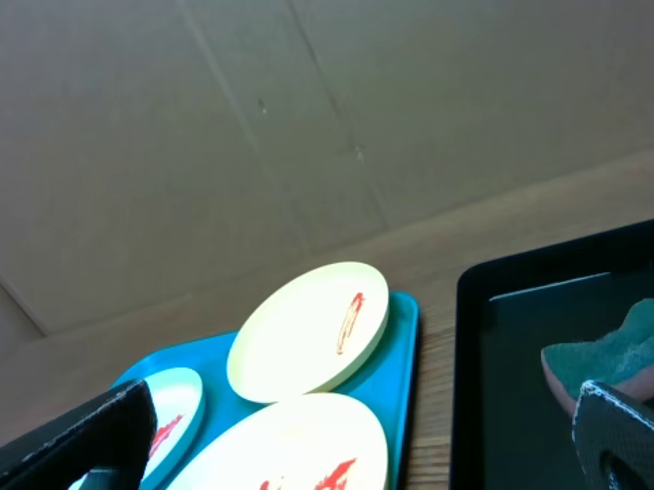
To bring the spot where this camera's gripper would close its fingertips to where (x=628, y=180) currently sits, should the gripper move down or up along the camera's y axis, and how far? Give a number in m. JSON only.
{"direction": "up", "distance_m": 0.108}

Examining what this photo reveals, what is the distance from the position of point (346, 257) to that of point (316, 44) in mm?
289

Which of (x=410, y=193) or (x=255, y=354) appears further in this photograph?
(x=410, y=193)

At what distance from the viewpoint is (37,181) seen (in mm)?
799

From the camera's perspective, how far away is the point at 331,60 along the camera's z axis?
1.870 ft

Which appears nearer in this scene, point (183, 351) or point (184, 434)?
point (184, 434)

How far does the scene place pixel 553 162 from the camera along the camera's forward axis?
1.805ft

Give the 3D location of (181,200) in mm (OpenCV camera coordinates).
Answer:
(-233, -72, 736)

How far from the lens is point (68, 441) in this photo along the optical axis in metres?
0.072

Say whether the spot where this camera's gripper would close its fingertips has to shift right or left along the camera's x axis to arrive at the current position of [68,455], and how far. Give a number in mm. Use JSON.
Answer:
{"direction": "left", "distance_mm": 48}

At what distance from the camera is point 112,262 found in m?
0.843

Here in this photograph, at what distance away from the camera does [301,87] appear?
0.597 metres

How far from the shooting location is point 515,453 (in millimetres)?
259

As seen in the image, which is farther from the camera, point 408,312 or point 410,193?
point 410,193

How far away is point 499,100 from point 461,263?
21.8 cm

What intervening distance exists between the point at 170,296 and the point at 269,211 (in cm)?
28.3

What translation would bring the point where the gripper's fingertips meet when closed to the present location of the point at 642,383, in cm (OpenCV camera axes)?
(17.9, 4.7, 15.0)

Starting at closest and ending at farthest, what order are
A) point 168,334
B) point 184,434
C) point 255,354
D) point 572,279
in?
point 572,279, point 184,434, point 255,354, point 168,334

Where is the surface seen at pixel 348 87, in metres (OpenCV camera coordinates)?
(0.029, -0.207, 0.580)

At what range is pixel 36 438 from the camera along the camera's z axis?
69 mm

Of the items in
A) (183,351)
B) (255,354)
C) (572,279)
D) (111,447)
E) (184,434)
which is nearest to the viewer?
(111,447)

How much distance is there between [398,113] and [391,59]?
68 mm

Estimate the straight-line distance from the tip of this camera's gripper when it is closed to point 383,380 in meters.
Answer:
0.294

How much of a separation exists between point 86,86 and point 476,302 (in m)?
0.644

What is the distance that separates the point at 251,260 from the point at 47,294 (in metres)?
0.479

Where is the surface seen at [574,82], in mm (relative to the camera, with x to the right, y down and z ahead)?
(296, -195, 503)

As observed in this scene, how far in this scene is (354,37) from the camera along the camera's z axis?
54.9 cm
